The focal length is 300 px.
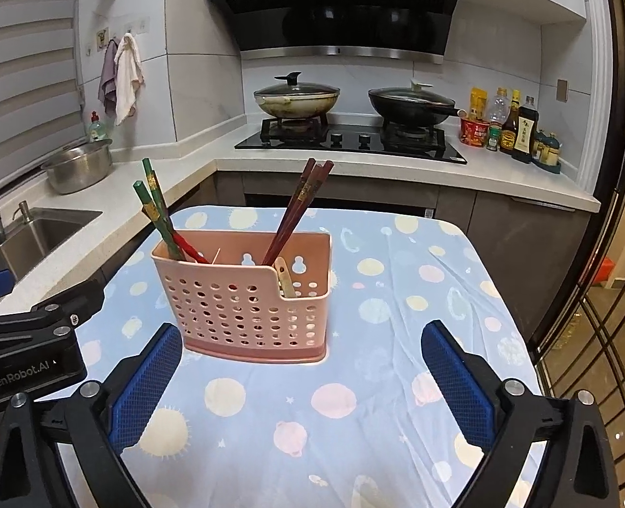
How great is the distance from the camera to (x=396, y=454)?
0.788 ft

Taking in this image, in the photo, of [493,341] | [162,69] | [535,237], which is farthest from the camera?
[535,237]

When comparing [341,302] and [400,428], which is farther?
[341,302]

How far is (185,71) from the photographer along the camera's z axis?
0.783 m

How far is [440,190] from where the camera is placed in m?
0.779

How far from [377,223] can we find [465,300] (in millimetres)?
243

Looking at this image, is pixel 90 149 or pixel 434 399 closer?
pixel 434 399

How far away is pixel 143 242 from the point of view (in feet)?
1.811

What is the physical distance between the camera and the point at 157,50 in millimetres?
660

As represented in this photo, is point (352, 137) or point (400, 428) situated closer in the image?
point (400, 428)

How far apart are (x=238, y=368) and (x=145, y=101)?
0.895 m

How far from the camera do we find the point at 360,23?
2.903 ft

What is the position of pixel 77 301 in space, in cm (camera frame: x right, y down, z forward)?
(-10.9, 2.3, 10.5)

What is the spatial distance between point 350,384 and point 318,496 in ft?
0.451

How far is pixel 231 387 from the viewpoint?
12.09 inches

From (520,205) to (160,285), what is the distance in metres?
0.962

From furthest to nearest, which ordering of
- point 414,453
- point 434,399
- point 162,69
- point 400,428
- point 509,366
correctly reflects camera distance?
point 162,69 → point 509,366 → point 434,399 → point 400,428 → point 414,453

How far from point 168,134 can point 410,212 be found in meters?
0.802

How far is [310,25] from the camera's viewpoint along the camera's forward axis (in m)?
0.926

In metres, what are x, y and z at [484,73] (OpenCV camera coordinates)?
(0.784, -0.794, 0.981)

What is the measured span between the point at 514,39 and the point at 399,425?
1.532m

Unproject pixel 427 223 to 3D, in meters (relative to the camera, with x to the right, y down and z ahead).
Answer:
(0.244, -0.064, 0.596)

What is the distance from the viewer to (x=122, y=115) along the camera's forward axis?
2.348ft
